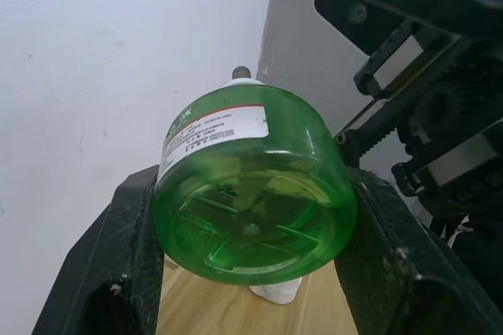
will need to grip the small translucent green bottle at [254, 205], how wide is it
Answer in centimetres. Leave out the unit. 4.1
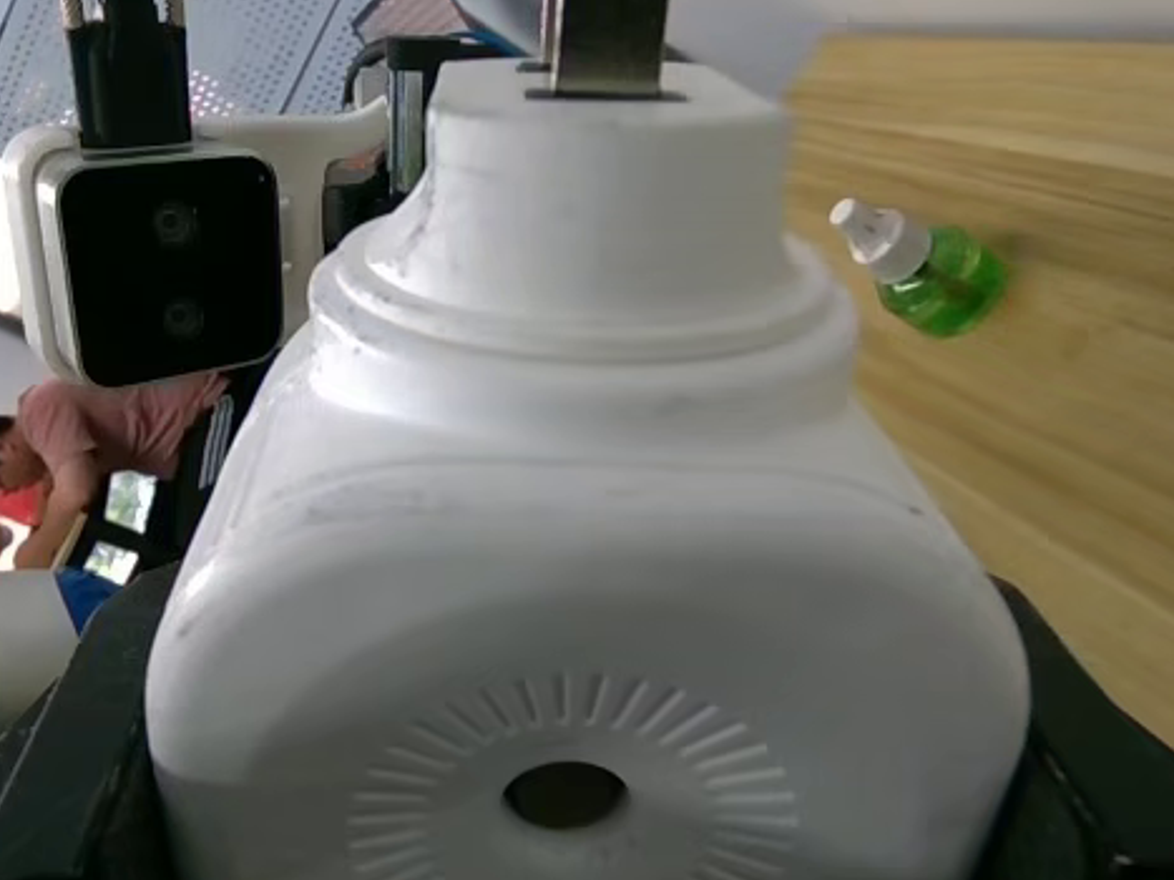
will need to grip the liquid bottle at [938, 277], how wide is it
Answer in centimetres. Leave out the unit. 4.0
